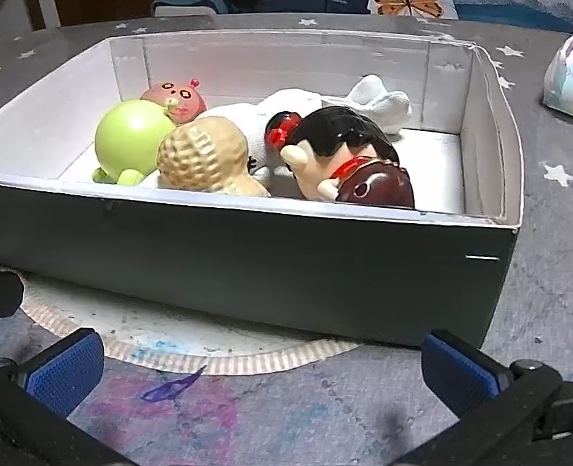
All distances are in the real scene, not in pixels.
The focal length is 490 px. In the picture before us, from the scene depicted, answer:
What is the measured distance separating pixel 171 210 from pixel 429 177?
0.169m

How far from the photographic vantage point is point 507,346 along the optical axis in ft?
0.637

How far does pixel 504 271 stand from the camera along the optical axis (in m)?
0.158

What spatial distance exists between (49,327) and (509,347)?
0.698ft

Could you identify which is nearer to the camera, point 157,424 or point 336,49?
point 157,424

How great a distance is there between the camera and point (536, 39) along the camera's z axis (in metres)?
0.475

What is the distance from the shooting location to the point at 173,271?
198 mm

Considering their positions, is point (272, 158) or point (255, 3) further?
point (255, 3)

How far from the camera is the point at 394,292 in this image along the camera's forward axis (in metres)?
0.174

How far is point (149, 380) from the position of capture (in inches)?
7.64

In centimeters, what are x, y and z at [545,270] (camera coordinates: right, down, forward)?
(13.1, 2.0, 22.4)

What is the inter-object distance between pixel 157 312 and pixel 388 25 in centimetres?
43.9

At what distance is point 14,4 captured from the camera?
2066 millimetres

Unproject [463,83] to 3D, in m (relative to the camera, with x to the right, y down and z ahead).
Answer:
(0.114, -0.094, 0.290)

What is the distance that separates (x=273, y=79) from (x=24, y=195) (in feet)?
0.628

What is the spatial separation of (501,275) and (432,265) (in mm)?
25

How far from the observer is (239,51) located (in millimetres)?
320

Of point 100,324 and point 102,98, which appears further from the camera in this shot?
point 102,98

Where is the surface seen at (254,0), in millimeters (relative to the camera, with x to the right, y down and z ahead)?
(-81, -618, 1205)

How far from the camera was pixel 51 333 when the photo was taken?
21.5 cm

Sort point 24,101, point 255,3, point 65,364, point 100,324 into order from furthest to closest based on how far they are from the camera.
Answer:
point 255,3, point 24,101, point 100,324, point 65,364

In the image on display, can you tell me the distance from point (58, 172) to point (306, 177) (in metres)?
0.186

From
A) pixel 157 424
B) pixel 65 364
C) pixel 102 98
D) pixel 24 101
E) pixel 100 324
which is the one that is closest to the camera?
pixel 65 364
